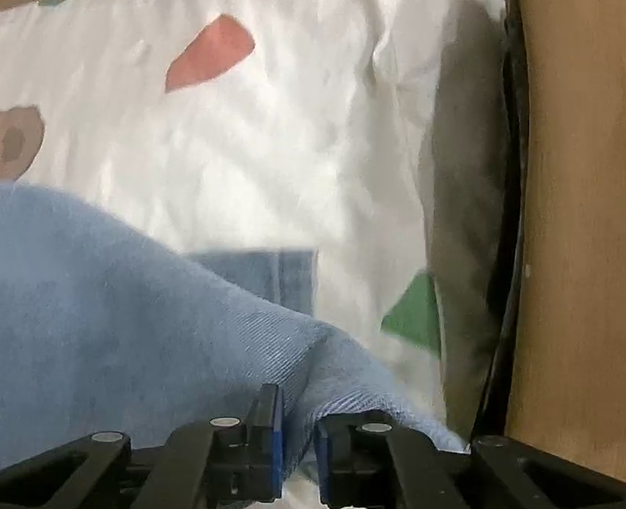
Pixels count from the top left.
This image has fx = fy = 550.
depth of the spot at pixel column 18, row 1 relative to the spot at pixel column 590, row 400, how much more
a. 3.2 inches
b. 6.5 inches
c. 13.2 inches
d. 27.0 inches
c. 13.2 inches
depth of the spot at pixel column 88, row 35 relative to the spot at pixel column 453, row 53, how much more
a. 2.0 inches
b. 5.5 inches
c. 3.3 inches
c. 3.3 inches
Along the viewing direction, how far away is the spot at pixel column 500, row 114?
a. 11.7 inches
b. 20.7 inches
a. 11.7 inches
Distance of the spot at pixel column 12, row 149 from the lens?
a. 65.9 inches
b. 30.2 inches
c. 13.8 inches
c. 13.8 inches
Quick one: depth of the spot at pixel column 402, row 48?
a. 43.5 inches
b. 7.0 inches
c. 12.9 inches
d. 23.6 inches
c. 12.9 inches
